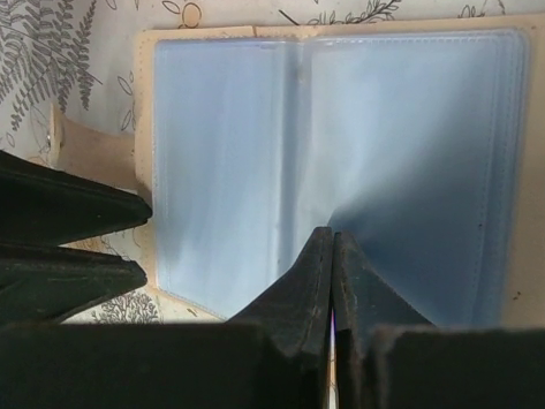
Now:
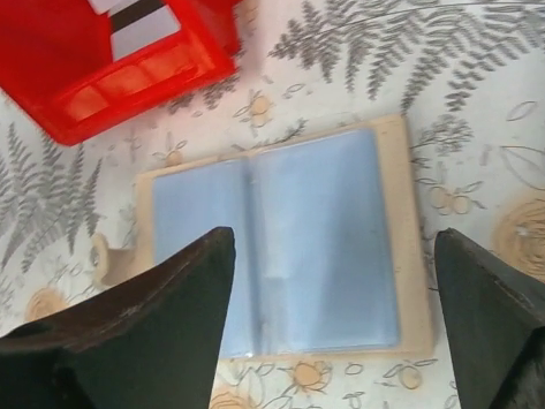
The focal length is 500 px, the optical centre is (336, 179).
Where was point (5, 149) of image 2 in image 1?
out of view
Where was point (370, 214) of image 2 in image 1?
[488, 184]
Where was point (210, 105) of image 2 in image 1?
out of view
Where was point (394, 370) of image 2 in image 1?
out of view
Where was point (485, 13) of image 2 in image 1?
out of view
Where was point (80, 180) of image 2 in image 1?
[71, 21]
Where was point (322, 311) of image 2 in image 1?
hidden
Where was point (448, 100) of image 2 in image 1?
out of view
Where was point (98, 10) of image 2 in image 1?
out of view
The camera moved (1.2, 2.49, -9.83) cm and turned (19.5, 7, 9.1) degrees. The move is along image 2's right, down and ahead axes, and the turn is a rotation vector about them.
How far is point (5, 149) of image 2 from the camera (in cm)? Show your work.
Same point in image 1: out of view, so can't triangulate
Estimated depth ≈ 34.6 cm
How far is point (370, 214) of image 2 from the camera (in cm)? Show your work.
Same point in image 1: (488, 184)
Lens distortion: small
Without the rotation = (488, 184) rotated by (-19.5, -7, -9.1) degrees = (442, 338)
Disparity in y = 338 - 214 = 124 px
Pixels from centre = 338 - 179 = 159 px
Depth = (focal length · move down - pixels from centre · move ahead) / disparity = (500 · 2.49 - 159 · (-9.83)) / 124 = (1245 - (-1562.97)) / 124 = 2807.97 / 124 = 22.6 cm
